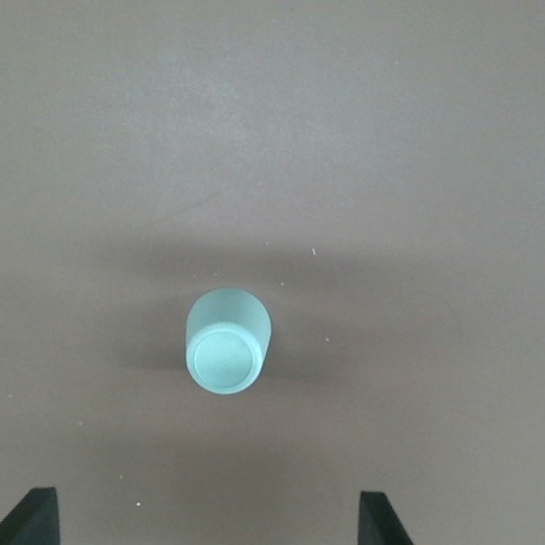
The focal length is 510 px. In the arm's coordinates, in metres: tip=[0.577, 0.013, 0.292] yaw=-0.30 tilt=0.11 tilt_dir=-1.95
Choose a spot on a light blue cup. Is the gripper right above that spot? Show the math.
Light blue cup: pixel (228, 323)
Spot straight below the gripper: (232, 334)
Error right in the image ≈ -0.003 m
Error up in the image ≈ 0.006 m
Image right, in the arm's axes = (cos(yaw), sin(yaw)) = (cos(-0.30), sin(-0.30)) = (0.955, -0.296)
Image up, in the arm's axes = (-sin(yaw), cos(yaw)) = (0.296, 0.955)
Move = error right × image right + error up × image up = -0.003 × (0.955, -0.296) + 0.006 × (0.296, 0.955) = (-0.001, 0.007) m
New position = tip + move = (0.577, 0.013) + (-0.001, 0.007) = (0.576, 0.020) m
Distance to move = √((-0.001)² + 0.007²) = 0.007 m
Lined up (within 0.02 m)? 0.007 < 0.02, so yes
